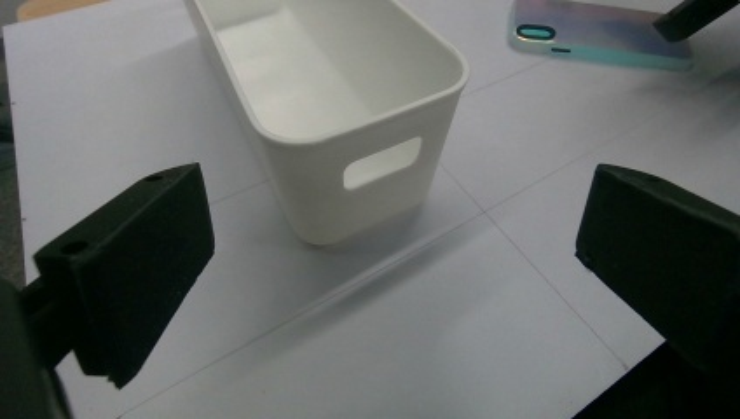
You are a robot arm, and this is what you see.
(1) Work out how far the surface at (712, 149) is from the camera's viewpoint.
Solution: 10.5 inches
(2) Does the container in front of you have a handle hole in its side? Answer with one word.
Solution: Yes
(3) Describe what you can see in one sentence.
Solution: A white plastic bin with a slot handle sits on a white surface marked with thin lines, with a phone or phone case behind it and my black gripper fingers on either side.
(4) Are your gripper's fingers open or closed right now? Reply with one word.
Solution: Open
